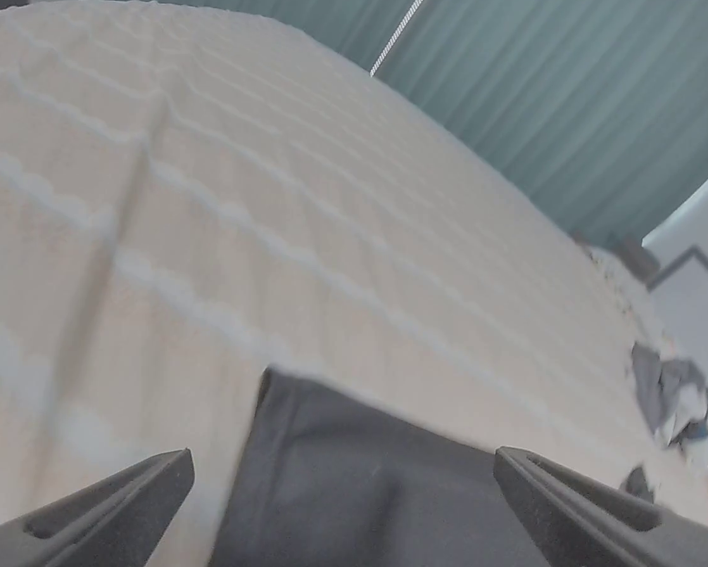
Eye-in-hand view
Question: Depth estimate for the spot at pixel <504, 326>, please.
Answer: 13.2 inches

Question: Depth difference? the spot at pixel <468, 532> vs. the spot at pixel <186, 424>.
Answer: 1.1 inches

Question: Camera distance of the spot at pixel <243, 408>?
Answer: 5.3 inches

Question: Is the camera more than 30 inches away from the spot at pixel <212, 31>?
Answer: no

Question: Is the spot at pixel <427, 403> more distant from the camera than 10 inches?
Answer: no

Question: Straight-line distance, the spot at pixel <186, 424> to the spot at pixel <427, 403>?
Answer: 5.7 inches

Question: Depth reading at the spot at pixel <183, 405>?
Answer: 4.7 inches

